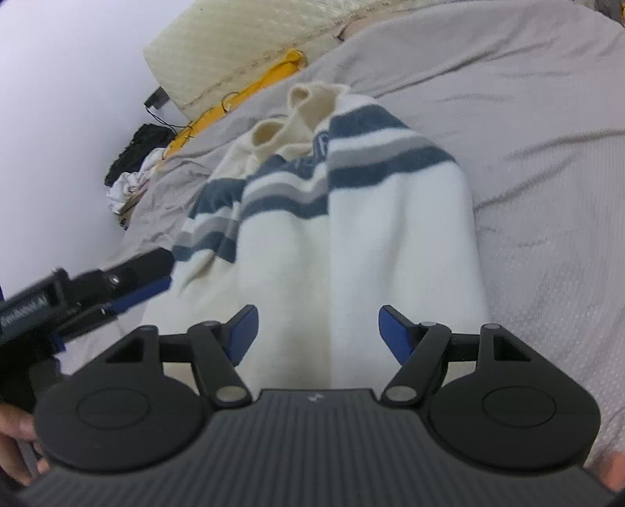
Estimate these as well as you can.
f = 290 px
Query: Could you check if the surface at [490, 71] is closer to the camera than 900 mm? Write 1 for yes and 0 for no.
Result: 1
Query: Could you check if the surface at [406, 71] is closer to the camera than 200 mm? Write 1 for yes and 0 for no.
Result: 0
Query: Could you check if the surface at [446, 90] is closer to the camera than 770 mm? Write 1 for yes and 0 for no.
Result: 1
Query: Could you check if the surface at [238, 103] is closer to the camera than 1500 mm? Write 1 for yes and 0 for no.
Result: 1
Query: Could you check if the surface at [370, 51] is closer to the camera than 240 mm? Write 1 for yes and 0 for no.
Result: 0
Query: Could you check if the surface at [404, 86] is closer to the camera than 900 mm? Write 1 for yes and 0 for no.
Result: 1
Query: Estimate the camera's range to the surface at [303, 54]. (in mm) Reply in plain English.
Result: The camera sees the surface at [303, 54] at a depth of 753 mm.
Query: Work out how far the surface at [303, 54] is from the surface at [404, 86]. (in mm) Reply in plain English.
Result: In the real scene, the surface at [303, 54] and the surface at [404, 86] are separated by 451 mm, point to point.
